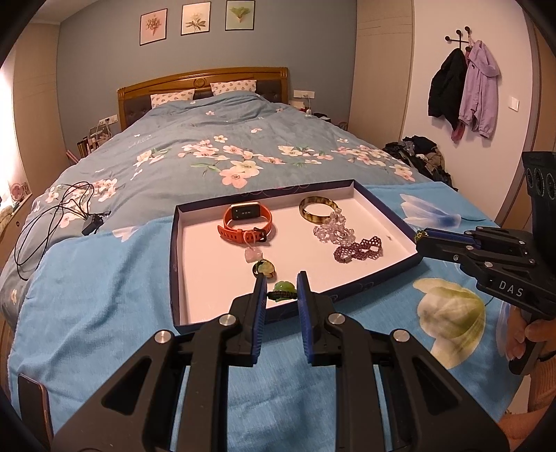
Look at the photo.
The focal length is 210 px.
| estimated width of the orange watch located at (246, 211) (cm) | 7 |
